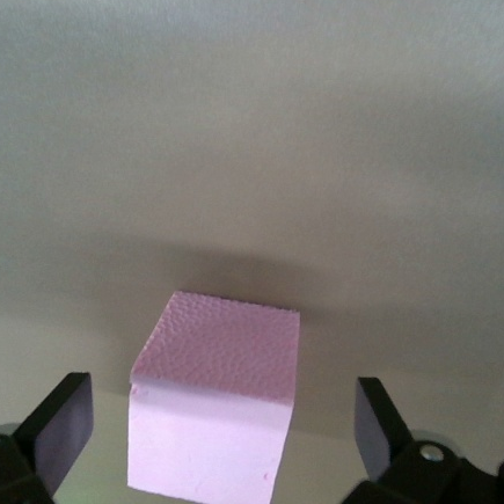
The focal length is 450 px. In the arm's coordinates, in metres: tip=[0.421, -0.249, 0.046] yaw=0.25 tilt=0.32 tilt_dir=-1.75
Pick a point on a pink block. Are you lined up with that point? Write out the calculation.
Pink block: pixel (214, 370)
Where the gripper would land: (224, 400)
Error right in the image ~ -0.004 m
Error up in the image ~ 0.009 m
Image right, in the arm's axes = (cos(yaw), sin(yaw)) = (cos(0.25), sin(0.25)) = (0.969, 0.247)
Image up, in the arm's axes = (-sin(yaw), cos(yaw)) = (-0.247, 0.969)
Move = error right * image right + error up * image up = -0.004 * (0.969, 0.247) + 0.009 * (-0.247, 0.969) = (-0.006, 0.008) m
Goal = tip + move = (0.421, -0.249) + (-0.006, 0.008) = (0.415, -0.241) m
Length of the move = sqrt((-0.006)**2 + 0.008**2) = 0.010 m
Lined up (within 0.02 m)? 0.010 < 0.02, so yes
